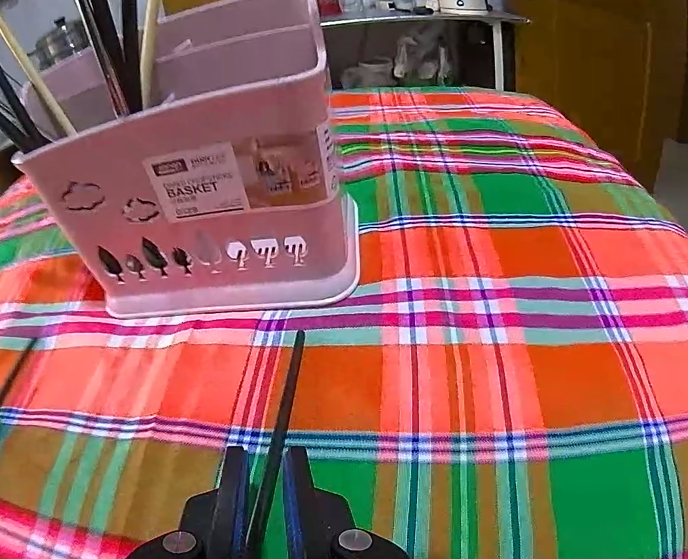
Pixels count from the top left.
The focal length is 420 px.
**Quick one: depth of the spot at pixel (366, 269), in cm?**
roughly 21.5 cm

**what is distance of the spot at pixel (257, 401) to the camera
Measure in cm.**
roughly 16.1 cm

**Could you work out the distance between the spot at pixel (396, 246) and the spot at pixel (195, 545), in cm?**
roughly 18.3 cm

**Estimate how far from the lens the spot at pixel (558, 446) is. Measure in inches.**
roughly 5.1 in

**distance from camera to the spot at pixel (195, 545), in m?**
roughly 0.064 m

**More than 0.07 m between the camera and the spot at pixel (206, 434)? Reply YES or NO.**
YES

